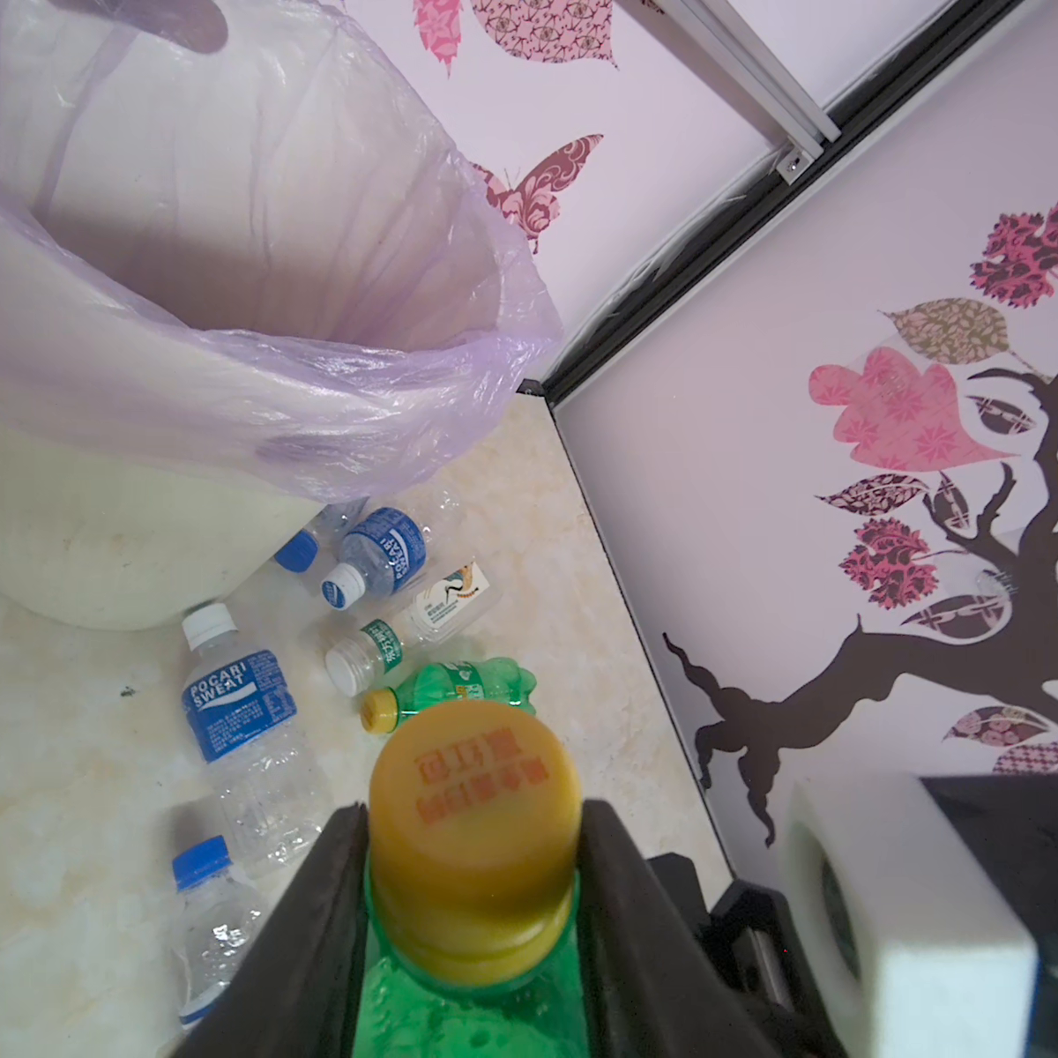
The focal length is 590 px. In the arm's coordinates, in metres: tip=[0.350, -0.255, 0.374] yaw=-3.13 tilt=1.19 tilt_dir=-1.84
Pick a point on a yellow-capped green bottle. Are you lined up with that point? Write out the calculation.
Yellow-capped green bottle: at (472, 887)
Where the gripper would land if lowered straight down: (462, 845)
Offset right in the image ≈ -0.010 m
Offset up in the image ≈ -0.008 m
Image right, in the arm's axes = (cos(yaw), sin(yaw)) = (cos(-3.13), sin(-3.13)) = (-1.000, -0.012)
Image up, in the arm's axes = (-sin(yaw), cos(yaw)) = (0.012, -1.000)
Move = offset right · image right + offset up · image up = -0.010 · (-1.000, -0.012) + (-0.008) · (0.012, -1.000) = (0.010, 0.008) m
New position = tip + move = (0.350, -0.255) + (0.010, 0.008) = (0.360, -0.247) m
Distance to move = √(0.010² + 0.008²) = 0.013 m
Lined up (within 0.02 m)? 0.013 < 0.02, so yes
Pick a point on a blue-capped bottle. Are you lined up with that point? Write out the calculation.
Blue-capped bottle: at (383, 548)
Where the gripper would land if lowered straight down: (462, 845)
Offset right in the image ≈ 0.125 m, after correcting for the viewing angle (in raw pixels, the point is left of the landing spot)
Offset up in the image ≈ 0.251 m
Image right, in the arm's axes = (cos(yaw), sin(yaw)) = (cos(-3.13), sin(-3.13)) = (-1.000, -0.012)
Image up, in the arm's axes = (-sin(yaw), cos(yaw)) = (0.012, -1.000)
Move = offset right · image right + offset up · image up = 0.125 · (-1.000, -0.012) + 0.251 · (0.012, -1.000) = (-0.122, -0.253) m
New position = tip + move = (0.350, -0.255) + (-0.122, -0.253) = (0.228, -0.508) m
Distance to move = √((-0.122)² + (-0.253)²) = 0.281 m
Lined up (within 0.02 m)? 0.281 ≥ 0.02, so no
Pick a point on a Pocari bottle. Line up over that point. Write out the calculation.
Pocari bottle: at (237, 699)
Where the gripper would land if lowered straight down: (462, 845)
Offset right in the image ≈ 0.034 m, after correcting for the viewing angle (in raw pixels, the point is left of the landing spot)
Offset up in the image ≈ 0.117 m
Image right, in the arm's axes = (cos(yaw), sin(yaw)) = (cos(-3.13), sin(-3.13)) = (-1.000, -0.012)
Image up, in the arm's axes = (-sin(yaw), cos(yaw)) = (0.012, -1.000)
Move = offset right · image right + offset up · image up = 0.034 · (-1.000, -0.012) + 0.117 · (0.012, -1.000) = (-0.033, -0.117) m
New position = tip + move = (0.350, -0.255) + (-0.033, -0.117) = (0.317, -0.372) m
Distance to move = √((-0.033)² + (-0.117)²) = 0.122 m
Lined up before the move (within 0.02 m)? 0.122 ≥ 0.02, so no
